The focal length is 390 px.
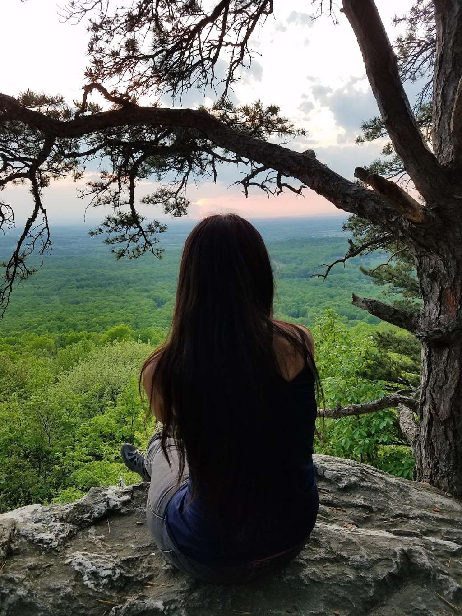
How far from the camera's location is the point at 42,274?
44.9 meters

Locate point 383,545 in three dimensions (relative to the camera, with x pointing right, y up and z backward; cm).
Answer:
(60, -94, -154)

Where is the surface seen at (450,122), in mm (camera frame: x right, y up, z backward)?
(1216, 1030, -2164)

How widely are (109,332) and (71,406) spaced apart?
41.0ft

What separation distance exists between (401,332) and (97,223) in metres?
9.04

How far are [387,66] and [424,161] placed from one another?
0.54 meters

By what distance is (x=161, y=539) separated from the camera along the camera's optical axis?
138 centimetres

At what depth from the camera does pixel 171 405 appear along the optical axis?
1.19 meters

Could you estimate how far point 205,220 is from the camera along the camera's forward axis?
49.1 inches

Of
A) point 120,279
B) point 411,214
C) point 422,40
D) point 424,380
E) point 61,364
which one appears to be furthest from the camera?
point 120,279

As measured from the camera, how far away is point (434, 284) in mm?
2203

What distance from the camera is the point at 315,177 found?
2.43 metres

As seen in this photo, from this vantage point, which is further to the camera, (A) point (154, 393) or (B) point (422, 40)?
(B) point (422, 40)

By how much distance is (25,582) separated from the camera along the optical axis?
1.33 metres

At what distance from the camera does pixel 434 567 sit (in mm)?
1390

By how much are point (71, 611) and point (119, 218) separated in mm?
2700

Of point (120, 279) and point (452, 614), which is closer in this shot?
point (452, 614)

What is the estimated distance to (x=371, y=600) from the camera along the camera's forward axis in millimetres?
1279

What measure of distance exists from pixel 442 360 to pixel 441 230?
0.75m

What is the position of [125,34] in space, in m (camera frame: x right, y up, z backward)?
(-0.71, 1.83, -2.62)

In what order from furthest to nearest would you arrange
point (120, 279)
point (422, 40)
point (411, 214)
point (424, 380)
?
point (120, 279) → point (422, 40) → point (424, 380) → point (411, 214)

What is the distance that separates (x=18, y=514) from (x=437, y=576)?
5.66 feet

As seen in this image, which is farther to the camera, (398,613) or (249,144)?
(249,144)
